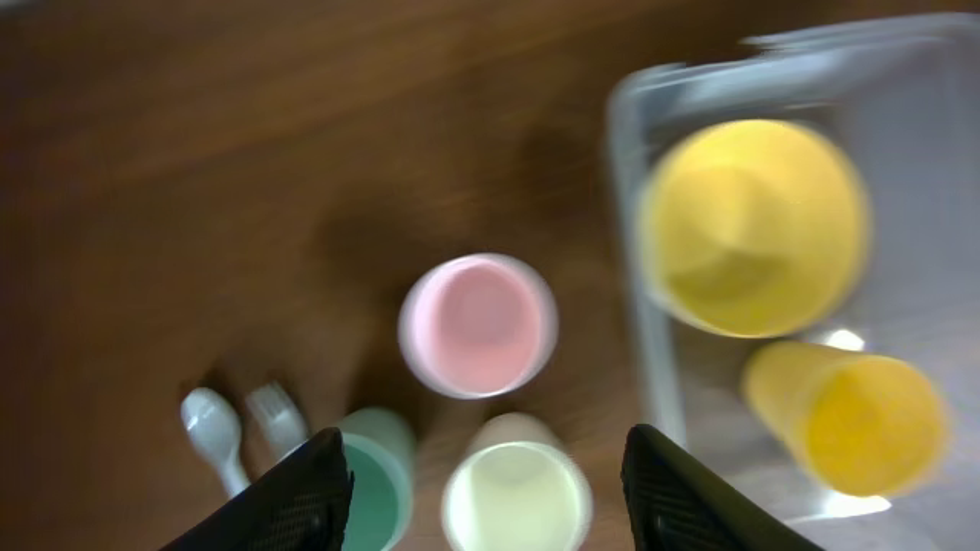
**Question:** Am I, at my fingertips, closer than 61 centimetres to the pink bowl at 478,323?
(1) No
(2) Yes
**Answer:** 2

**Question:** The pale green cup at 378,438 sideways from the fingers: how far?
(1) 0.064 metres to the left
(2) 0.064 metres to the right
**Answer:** 1

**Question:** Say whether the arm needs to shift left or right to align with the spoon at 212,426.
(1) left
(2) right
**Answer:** 1

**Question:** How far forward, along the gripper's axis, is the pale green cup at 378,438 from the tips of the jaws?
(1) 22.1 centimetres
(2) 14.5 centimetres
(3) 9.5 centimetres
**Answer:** 2

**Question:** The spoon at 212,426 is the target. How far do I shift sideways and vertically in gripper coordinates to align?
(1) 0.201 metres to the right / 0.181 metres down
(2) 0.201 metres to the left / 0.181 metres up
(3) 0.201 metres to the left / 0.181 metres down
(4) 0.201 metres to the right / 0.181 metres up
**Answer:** 3

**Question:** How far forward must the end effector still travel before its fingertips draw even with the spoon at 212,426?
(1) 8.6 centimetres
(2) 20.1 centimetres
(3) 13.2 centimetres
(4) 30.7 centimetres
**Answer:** 2

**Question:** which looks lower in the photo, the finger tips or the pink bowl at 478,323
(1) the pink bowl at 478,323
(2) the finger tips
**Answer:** 2

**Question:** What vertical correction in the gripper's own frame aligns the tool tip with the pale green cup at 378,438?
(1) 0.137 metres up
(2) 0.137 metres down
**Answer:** 2

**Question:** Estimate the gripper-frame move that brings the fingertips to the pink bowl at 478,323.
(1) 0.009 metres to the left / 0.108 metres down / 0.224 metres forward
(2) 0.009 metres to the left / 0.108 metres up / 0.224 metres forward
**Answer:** 1

